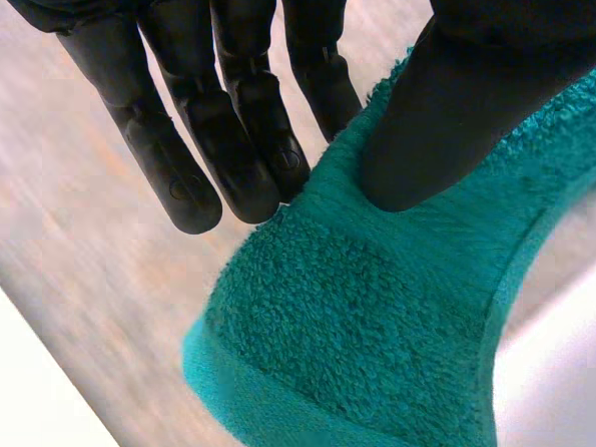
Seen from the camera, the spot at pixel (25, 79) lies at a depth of 56.6 centimeters.
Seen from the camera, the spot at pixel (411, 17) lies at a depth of 63.8 centimeters.
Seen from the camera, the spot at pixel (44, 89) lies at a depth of 56.8 centimeters.
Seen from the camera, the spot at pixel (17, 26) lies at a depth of 56.9 centimeters.
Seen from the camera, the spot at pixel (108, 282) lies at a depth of 56.1 centimeters.
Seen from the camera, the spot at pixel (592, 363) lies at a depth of 48.3 centimeters.
